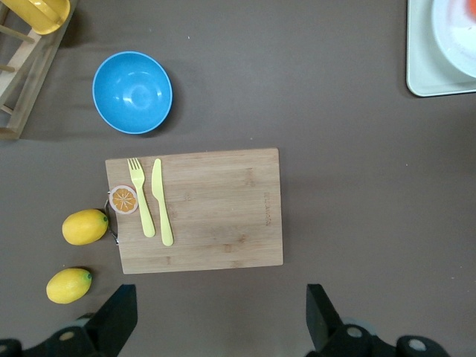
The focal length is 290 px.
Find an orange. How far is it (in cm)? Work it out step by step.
Position in the image: (123, 196)
Edges: (109, 199), (137, 199)
Span in the image = 137 - 109 = 28 px
True span ≈ 5.4 cm
Distance from the camera = focal length * true span / span in the image = 290 * 5.4 / 28 = 55.9 cm
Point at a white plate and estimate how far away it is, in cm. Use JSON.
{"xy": [454, 22], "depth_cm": 51.2}
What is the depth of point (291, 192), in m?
0.567
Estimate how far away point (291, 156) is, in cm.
55.4
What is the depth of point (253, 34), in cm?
51.5
